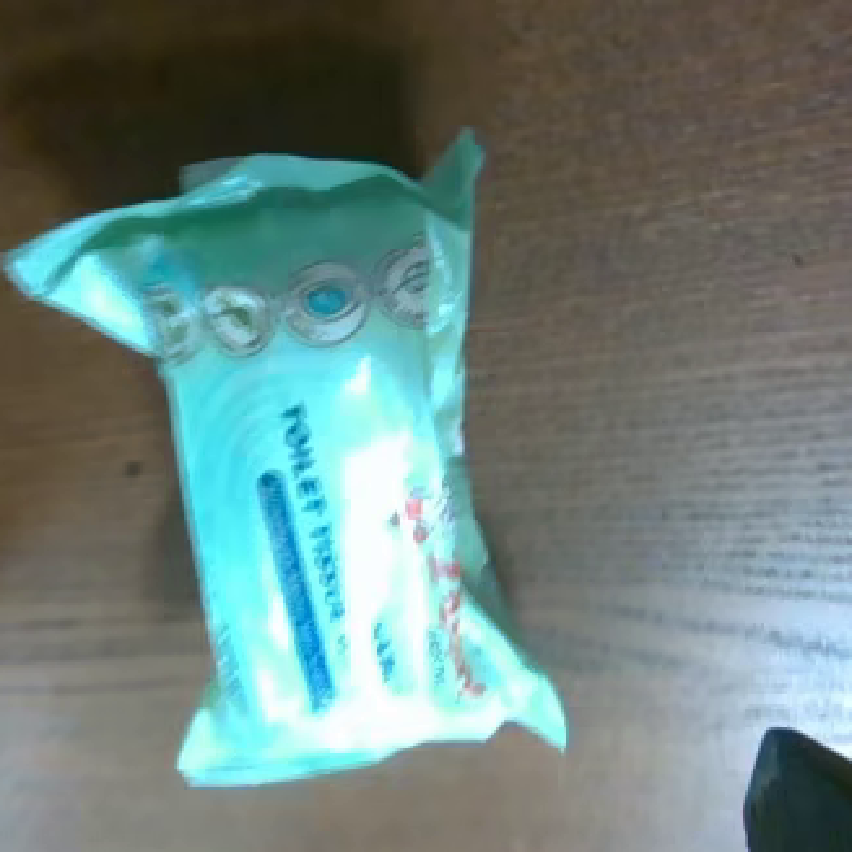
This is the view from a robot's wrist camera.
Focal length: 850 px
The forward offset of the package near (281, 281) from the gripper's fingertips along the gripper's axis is 0.06 meters.
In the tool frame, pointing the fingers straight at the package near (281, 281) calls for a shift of 0.01 meters left and 0.04 meters up.
